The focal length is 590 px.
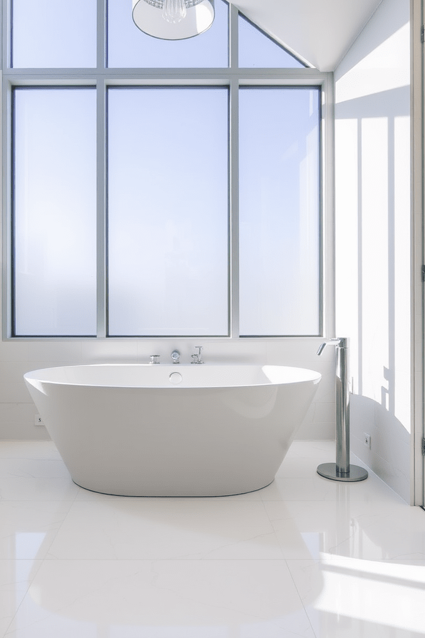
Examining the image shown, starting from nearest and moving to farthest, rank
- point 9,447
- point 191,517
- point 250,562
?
1. point 250,562
2. point 191,517
3. point 9,447

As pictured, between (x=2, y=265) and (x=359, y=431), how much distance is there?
2516 millimetres

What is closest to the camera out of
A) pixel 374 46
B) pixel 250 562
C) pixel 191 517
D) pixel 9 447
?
pixel 250 562

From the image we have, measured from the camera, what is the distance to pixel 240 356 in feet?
13.1

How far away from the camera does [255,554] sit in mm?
2302

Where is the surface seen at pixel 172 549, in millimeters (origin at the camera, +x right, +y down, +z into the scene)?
(-155, 873, 2319)

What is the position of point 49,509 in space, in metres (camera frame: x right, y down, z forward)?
(-0.74, 0.86, 2.71)

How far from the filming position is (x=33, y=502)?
2.80 metres

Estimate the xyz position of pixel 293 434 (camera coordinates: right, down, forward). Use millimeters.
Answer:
(396, 562, 2995)

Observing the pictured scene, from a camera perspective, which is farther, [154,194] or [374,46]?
[154,194]

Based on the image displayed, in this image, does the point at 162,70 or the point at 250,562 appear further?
the point at 162,70

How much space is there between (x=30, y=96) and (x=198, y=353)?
2123 mm

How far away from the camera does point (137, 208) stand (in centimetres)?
400

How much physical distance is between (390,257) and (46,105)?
8.27 feet

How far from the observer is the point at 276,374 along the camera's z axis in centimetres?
358

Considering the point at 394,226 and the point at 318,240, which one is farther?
the point at 318,240

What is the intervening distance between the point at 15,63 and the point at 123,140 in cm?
92

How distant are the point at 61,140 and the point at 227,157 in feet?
3.82

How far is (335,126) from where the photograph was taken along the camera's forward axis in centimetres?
399

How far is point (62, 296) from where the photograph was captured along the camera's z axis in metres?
3.99

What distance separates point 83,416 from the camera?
2.72 meters

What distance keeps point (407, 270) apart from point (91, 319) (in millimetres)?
2132

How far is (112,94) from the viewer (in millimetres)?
3938
